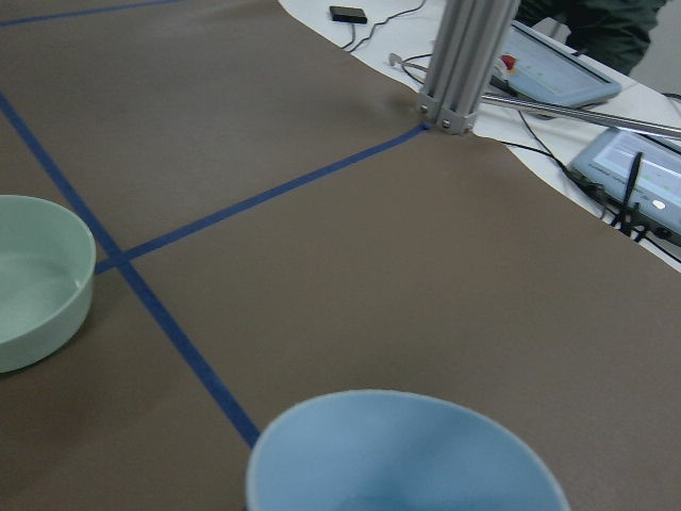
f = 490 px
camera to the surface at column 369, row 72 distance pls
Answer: Roughly 638 millimeters.
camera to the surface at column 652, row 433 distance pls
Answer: Roughly 333 millimeters.
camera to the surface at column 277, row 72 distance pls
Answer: Roughly 599 millimeters.
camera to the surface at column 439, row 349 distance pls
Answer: Roughly 355 millimeters.
